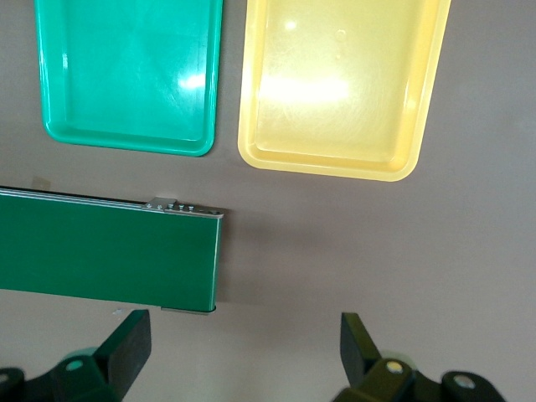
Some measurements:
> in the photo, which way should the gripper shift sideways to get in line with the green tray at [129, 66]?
left
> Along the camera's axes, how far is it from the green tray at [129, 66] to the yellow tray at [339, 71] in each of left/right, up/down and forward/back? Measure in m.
0.308 m right; 0.010 m down; 0.004 m back
